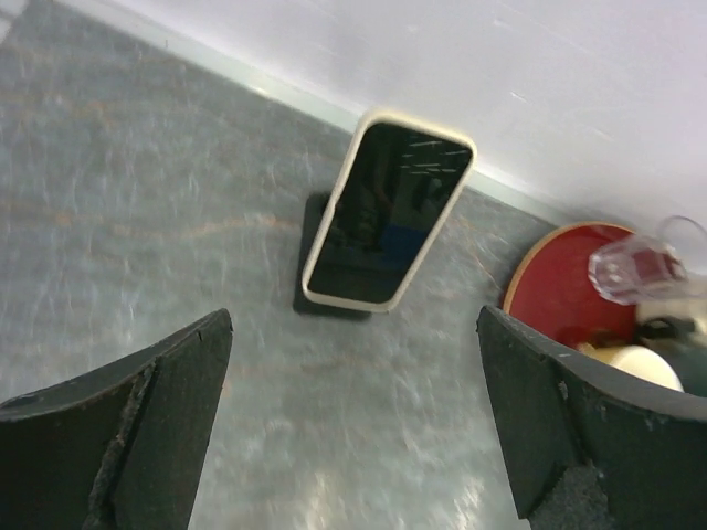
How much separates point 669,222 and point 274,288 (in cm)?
42.8

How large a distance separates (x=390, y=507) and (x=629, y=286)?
1.067ft

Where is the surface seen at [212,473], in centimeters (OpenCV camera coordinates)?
(-11.3, 15.9, 33.0)

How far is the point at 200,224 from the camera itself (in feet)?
1.208

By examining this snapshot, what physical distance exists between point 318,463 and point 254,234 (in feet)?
0.659

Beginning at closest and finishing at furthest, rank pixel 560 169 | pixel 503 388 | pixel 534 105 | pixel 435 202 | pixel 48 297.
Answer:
pixel 503 388
pixel 435 202
pixel 48 297
pixel 534 105
pixel 560 169

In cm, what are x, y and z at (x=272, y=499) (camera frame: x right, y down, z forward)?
(-6.9, 18.4, 33.9)

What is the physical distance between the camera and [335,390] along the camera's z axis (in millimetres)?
374

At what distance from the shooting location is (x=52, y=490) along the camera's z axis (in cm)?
6.4

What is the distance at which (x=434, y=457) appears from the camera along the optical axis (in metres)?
0.388

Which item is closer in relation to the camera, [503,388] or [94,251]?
[503,388]

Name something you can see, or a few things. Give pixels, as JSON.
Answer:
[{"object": "phone stand", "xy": [316, 210]}]

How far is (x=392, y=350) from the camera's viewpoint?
0.398 m

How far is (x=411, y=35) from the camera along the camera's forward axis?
349 mm

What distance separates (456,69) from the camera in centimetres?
36.8

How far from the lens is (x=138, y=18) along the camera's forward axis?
0.396 m

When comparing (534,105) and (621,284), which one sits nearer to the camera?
(534,105)

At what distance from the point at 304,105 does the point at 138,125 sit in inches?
6.07
